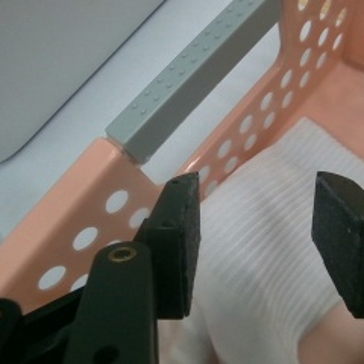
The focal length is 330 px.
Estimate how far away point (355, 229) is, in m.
0.074
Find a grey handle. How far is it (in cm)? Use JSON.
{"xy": [190, 78], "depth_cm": 10.5}
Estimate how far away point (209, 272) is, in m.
0.121
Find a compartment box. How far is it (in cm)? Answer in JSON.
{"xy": [8, 69], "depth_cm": 16.9}
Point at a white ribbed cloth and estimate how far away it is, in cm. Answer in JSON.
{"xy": [267, 228], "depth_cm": 13.7}
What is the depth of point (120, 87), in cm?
21.5
